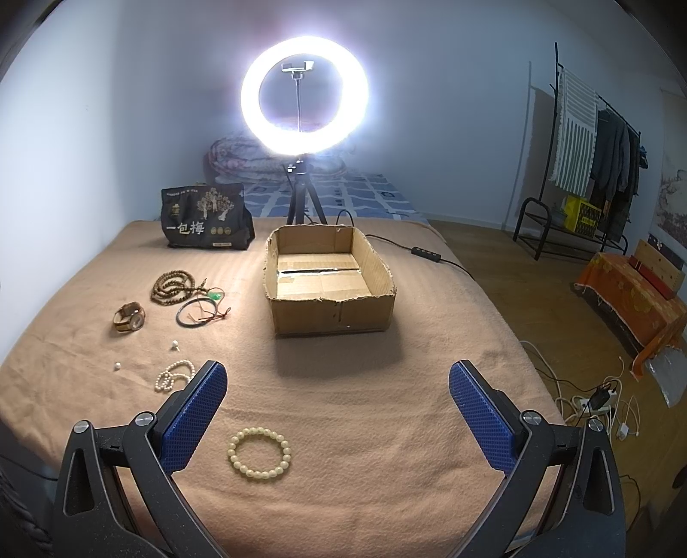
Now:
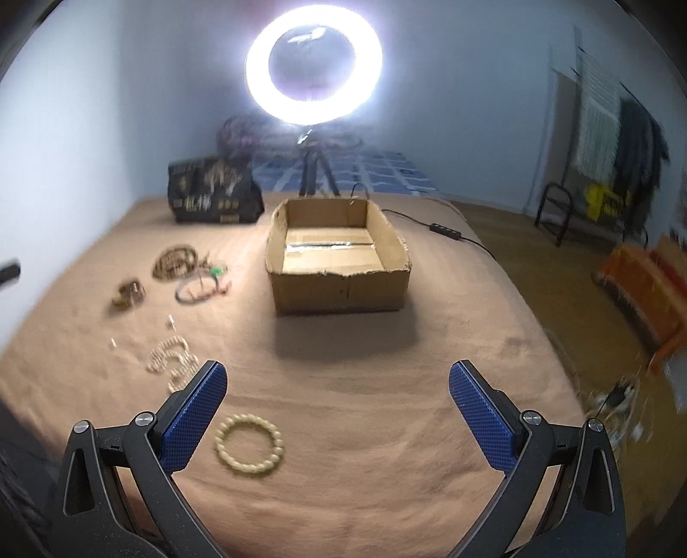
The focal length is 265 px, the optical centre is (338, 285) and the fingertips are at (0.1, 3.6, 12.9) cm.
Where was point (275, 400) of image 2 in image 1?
[279, 414]
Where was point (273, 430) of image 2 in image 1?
[281, 440]
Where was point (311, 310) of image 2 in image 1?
[306, 333]
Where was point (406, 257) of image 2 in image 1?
[391, 283]
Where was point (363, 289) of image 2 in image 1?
[353, 313]
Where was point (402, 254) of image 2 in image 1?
[387, 280]
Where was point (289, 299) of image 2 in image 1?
[287, 323]
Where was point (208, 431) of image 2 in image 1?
[220, 442]
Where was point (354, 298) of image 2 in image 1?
[345, 321]
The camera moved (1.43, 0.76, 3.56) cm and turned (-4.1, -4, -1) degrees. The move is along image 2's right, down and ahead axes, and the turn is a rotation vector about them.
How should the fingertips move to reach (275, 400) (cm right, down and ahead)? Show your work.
Match in image 1: (279, 414)
Lens distortion: large, but it has little effect on this depth
Without the rotation = (279, 414) rotated by (4.1, 4, 1) degrees = (298, 389)
Shift in x = 298 - 275 = 23 px
Pixels from centre = 298 - 338 = -40 px
Depth = (focal length × move right - pixels from centre × move ahead) / shift = (265 × 1.43 - (-40) × 3.56) / 23 = (378.95 - (-142.4)) / 23 = 521.35 / 23 = 22.7 cm
Right of the camera ≈ -5.9 cm
Down from the camera ≈ 10.8 cm
Offset = (right, down, depth) - fingertips = (-5.9, 10.8, 22.7) - (0.1, 3.6, 12.9) = (-6.0, 7.2, 9.8) cm
Between the fingers? no
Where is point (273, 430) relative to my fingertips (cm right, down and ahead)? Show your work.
Match in image 1: (281, 440)
Lens distortion: large, but it has little effect on this depth
Without the rotation = (281, 440) rotated by (4.1, 4, 1) degrees = (299, 413)
Shift in x = 299 - 273 = 26 px
Pixels from centre = 299 - 338 = -39 px
Depth = (focal length × move right - pixels from centre × move ahead) / shift = (265 × 1.43 - (-39) × 3.56) / 26 = (378.95 - (-138.84)) / 26 = 517.79 / 26 = 19.9 cm
Right of the camera ≈ -5.5 cm
Down from the camera ≈ 12.5 cm
Offset = (right, down, depth) - fingertips = (-5.5, 12.5, 19.9) - (0.1, 3.6, 12.9) = (-5.6, 8.9, 7.0) cm
Between the fingers? no
